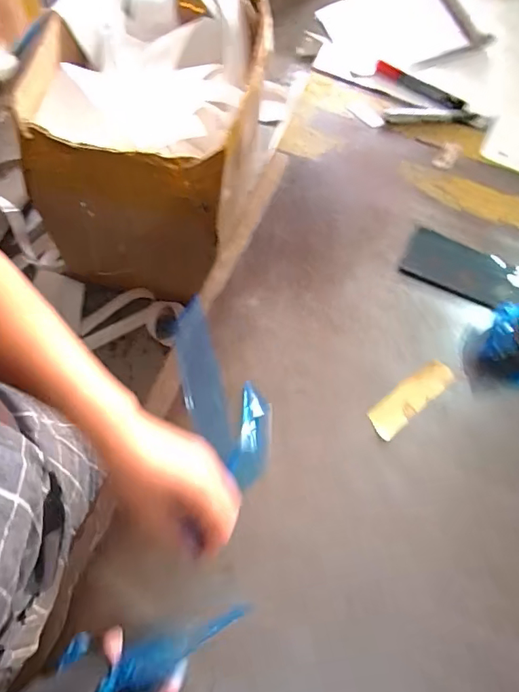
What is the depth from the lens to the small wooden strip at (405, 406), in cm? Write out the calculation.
Opposite edges: (374, 431), (446, 365)
True span parallel to the image plane ~ 10.1 cm
Span in the image = sqrt((446 - 374)**2 + (431 - 365)**2) = 98 px
Focal length ~ 490 px
Depth = focal length * true span / span in the image = 490 * 10.1 / 98 = 50.5 cm
